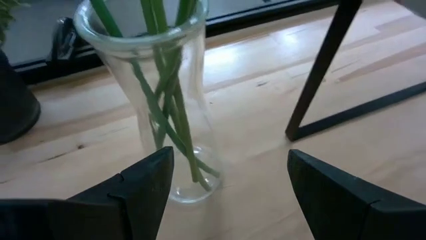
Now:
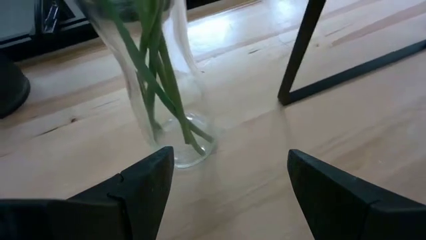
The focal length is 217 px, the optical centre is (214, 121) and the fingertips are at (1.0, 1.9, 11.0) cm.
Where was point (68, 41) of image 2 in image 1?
[82, 66]
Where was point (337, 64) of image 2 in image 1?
[346, 100]
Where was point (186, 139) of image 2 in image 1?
[194, 176]
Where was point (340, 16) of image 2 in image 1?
[346, 52]
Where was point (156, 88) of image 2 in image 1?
[167, 128]
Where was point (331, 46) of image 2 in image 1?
[339, 82]
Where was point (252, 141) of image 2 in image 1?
[259, 177]
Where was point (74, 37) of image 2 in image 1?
[87, 62]
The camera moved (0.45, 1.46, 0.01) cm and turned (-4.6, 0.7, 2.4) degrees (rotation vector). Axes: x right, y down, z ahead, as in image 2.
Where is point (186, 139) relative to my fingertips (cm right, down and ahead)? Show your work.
Same point in image 1: (194, 176)
Lens distortion: small
With the camera's turn undone = (194, 176) rotated by (4.6, -0.7, -2.4) degrees = (194, 159)
Shift in y = 159 - 139 = 20 px
Pixels from centre = 159 - 121 = 38 px
Depth = (focal length * move down - pixels from centre * move ahead) / shift = (217 * 1.46 - 38 * 0.01) / 20 = (316.82 - 0.38) / 20 = 316.44 / 20 = 15.8 cm
Right of the camera = (x - centre x) * depth / focal length = (186 - 214) * 15.8 / 217 = -2.0 cm
Down from the camera = (y - centre y) * depth / focal length = (139 - 121) * 15.8 / 217 = 1.3 cm
Offset = (right, down, depth) - fingertips = (-2.0, 1.3, 15.8) - (1.0, 1.9, 11.0) = (-3.0, -0.6, 4.8) cm
Is that point where the fingertips would close? no
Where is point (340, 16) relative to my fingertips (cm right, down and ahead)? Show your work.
Same point in image 1: (346, 52)
Lens distortion: small, but the point shifts too little to triangulate reliably
Depth ≈ 26.7 cm
Right of the camera ≈ 15.8 cm
Down from the camera ≈ -13.2 cm
Offset = (right, down, depth) - fingertips = (15.8, -13.2, 26.7) - (1.0, 1.9, 11.0) = (14.8, -15.1, 15.7) cm
Is that point where the fingertips would close? no
